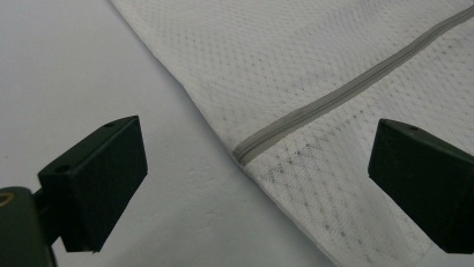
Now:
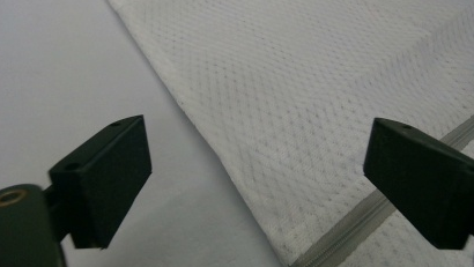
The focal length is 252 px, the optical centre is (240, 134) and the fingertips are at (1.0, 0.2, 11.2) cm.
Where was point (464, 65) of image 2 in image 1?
[399, 14]
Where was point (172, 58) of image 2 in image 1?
[151, 24]
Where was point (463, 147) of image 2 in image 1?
[388, 73]
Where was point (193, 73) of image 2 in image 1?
[167, 33]
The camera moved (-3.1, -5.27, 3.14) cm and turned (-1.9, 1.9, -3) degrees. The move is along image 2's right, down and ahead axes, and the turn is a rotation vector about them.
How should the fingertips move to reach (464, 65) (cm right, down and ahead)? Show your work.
In image 1: (399, 14)
Lens distortion: small
Corrected for the turn = (399, 14) rotated by (1.9, -1.9, 3) degrees = (396, 14)
Shift in x = 396 − 464 = -68 px
Pixels from centre = 396 − 240 = 156 px
Depth = (focal length × move right − pixels from centre × move ahead) ÷ shift = (252 × (-3.1) − 156 × 3.14) ÷ (-68) = (-781.2 − 489.84) ÷ (-68) = -1271.04 ÷ (-68) = 18.7 cm
Right of the camera ≈ 16.8 cm
Down from the camera ≈ -5.2 cm
From the fingertips = (right, down, depth) − fingertips = (16.8, -5.2, 18.7) − (1.0, 0.2, 11.2) = (15.8, -5.4, 7.5) cm
Would closing now pinch that exact spot? no
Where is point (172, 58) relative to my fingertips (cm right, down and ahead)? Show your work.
In image 1: (151, 24)
Lens distortion: small
Corrected for the turn = (151, 24) rotated by (1.9, -1.9, 3) degrees = (146, 8)
Shift in y = 8 − 58 = -50 px
Pixels from centre = 8 − 134 = -126 px
Depth = (focal length × move down − pixels from centre × move ahead) ÷ shift = (252 × (-5.27) − (-126) × 3.14) ÷ (-50) = (-1328.04 − (-395.64)) ÷ (-50) = -932.4 ÷ (-50) = 18.6 cm
Right of the camera = (x − centre x) × depth ÷ focal length = (172 − 240) × 18.6 ÷ 252 = -5.0 cm
Down from the camera = (y − centre y) × depth ÷ focal length = (58 − 134) × 18.6 ÷ 252 = -5.6 cm
From the fingertips = (right, down, depth) − fingertips = (-5.0, -5.6, 18.6) − (1.0, 0.2, 11.2) = (-6.0, -5.8, 7.4) cm
Would closing now pinch that exact spot? no
